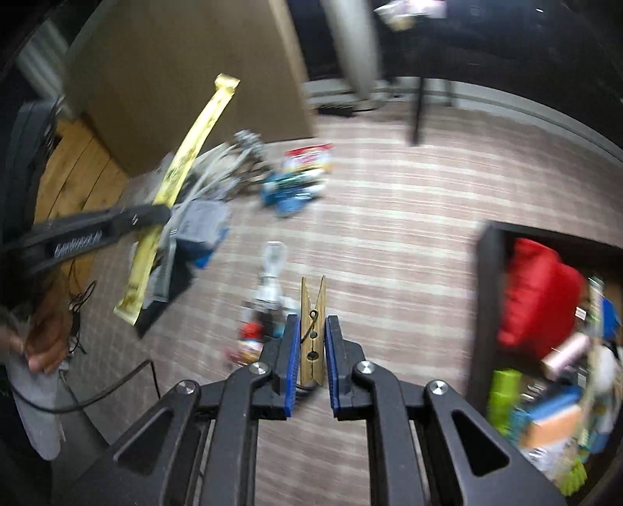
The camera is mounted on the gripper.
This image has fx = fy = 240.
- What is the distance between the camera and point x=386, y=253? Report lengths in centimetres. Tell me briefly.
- Point x=386, y=253 is at a depth of 24.8 cm.
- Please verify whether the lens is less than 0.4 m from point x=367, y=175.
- yes
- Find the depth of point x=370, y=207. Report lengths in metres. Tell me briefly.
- Point x=370, y=207 lies at roughly 0.275 m from the camera.
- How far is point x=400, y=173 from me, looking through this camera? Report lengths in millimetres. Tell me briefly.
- From where the picture was taken, point x=400, y=173 is about 282 mm away.
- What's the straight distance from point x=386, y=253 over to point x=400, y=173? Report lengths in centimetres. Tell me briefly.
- The estimated distance from point x=400, y=173 to point x=386, y=253 is 11.7 cm.
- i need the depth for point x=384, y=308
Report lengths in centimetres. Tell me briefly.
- Relative to the camera, point x=384, y=308 sits at a depth of 22.8 cm.
